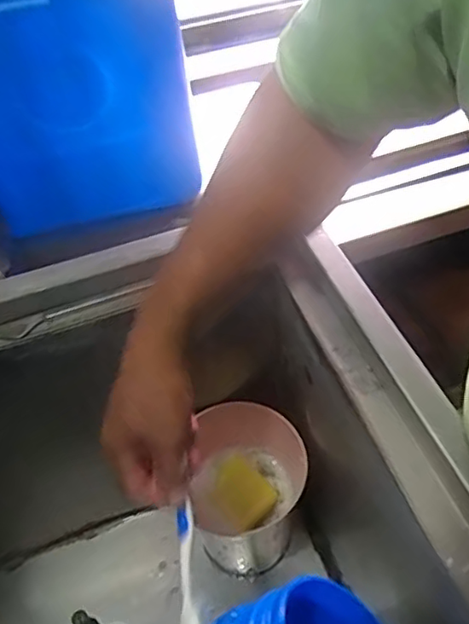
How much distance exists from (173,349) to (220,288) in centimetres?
5.3

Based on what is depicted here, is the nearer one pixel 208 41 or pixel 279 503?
pixel 279 503

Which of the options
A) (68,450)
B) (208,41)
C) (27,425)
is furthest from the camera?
(208,41)

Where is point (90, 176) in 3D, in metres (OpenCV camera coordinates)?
(-0.207, -0.197, 0.859)

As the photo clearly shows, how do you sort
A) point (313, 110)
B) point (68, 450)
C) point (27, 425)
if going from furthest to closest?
point (68, 450), point (27, 425), point (313, 110)

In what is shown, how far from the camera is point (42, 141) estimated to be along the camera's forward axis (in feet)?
2.593

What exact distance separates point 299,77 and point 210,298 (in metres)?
0.160

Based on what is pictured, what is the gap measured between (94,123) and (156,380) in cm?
50.3

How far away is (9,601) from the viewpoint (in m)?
0.759

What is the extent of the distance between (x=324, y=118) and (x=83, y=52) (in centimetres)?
50.5

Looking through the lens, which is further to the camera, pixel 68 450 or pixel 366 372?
pixel 68 450

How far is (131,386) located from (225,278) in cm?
10.3

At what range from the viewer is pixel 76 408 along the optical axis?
2.154 feet

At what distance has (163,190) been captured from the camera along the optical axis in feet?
3.103

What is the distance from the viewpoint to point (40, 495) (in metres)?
0.759

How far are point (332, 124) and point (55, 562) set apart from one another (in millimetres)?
683

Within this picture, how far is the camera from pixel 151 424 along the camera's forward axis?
431 millimetres

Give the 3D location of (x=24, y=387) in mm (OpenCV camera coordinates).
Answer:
(-204, 72, 591)

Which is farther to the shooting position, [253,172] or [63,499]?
[63,499]

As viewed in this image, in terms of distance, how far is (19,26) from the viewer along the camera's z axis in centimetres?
71.6

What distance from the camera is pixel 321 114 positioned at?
0.364 meters

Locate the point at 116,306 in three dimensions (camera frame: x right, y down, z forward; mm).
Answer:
(-106, -6, 541)

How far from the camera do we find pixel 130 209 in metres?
0.936
